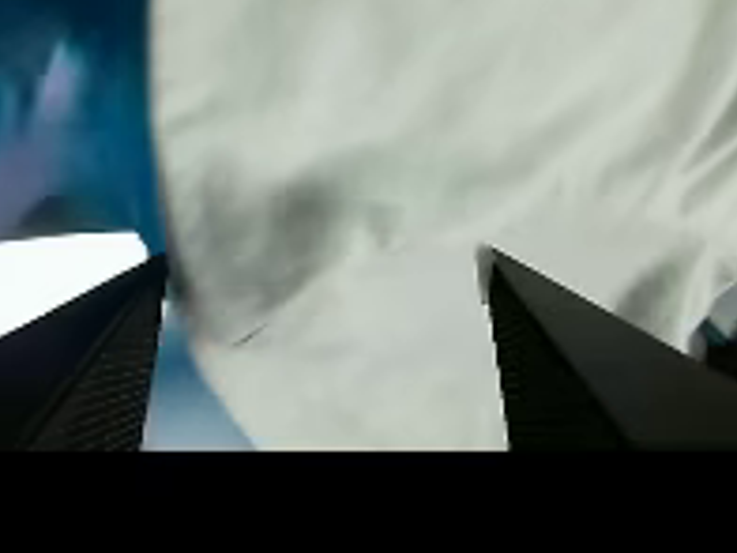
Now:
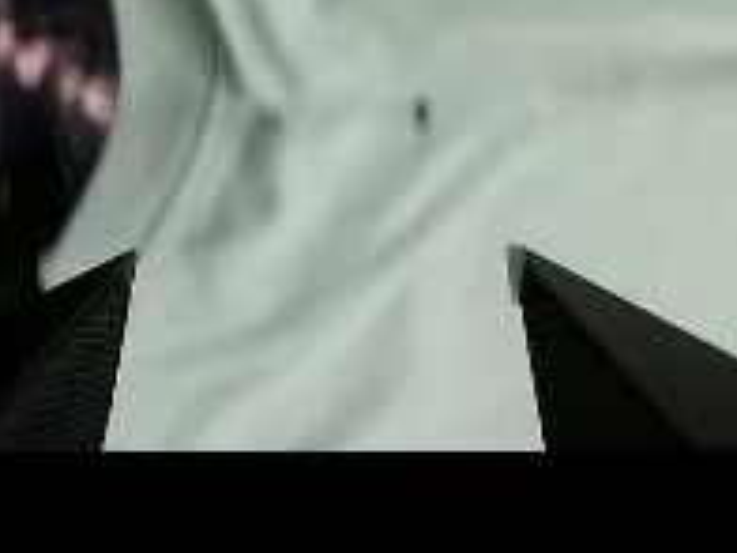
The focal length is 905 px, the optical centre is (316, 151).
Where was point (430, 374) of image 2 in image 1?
[541, 41]
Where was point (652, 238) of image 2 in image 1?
out of view
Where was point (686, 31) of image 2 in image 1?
out of view
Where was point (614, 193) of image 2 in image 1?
out of view
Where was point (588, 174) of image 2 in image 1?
out of view
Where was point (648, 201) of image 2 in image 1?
out of view
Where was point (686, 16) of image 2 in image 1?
out of view
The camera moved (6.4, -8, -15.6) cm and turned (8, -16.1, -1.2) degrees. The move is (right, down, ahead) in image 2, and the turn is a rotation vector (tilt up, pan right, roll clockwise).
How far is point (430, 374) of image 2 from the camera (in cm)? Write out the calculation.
Match in image 1: (541, 41)
Lens distortion: small
Without the rotation = (541, 41) rotated by (-8, 16.1, 1.2) degrees = (838, 171)
Parallax in x = 838 - 430 = 408 px
Pixels from centre = 838 - 316 = 522 px
Depth = (focal length · move right - pixels from centre · move ahead) / parallax = (905 · 6.4 - 522 · (-15.6)) / 408 = (5792 - (-8143.2)) / 408 = 13935.2 / 408 = 34.2 cm
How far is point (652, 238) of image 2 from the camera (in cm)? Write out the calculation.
Match in image 1: out of view, so can't triangulate
Estimated depth ≈ 33.8 cm
